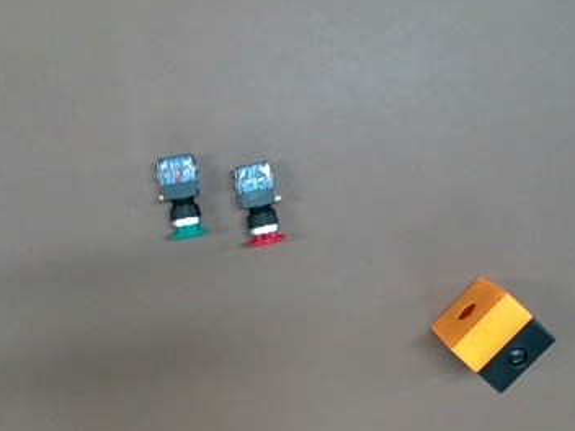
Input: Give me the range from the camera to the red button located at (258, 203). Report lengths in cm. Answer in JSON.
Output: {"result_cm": 59.6}
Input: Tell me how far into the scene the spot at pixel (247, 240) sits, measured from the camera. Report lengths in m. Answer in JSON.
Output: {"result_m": 0.627}
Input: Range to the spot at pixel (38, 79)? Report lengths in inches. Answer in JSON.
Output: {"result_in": 23.6}
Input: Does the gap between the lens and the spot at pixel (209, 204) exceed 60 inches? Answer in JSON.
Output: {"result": false}
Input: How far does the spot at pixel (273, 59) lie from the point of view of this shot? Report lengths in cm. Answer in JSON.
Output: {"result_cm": 60.7}
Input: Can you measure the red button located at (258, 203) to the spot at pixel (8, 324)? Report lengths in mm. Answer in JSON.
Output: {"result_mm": 287}
